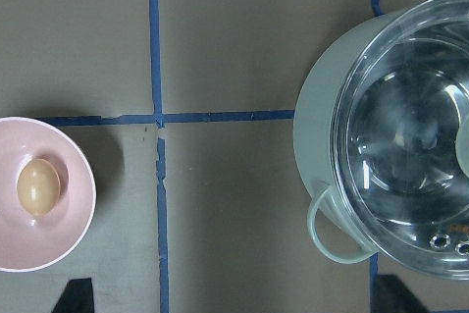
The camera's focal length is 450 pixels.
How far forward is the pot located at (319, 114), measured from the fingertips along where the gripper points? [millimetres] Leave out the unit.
254
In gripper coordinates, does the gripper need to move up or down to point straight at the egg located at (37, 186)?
down
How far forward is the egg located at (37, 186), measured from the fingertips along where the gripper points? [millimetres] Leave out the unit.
300
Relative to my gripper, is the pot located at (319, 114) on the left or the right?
right
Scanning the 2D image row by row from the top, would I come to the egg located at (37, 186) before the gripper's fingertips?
yes
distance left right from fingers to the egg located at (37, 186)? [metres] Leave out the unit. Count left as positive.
0.172
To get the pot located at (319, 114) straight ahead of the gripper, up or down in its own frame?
up
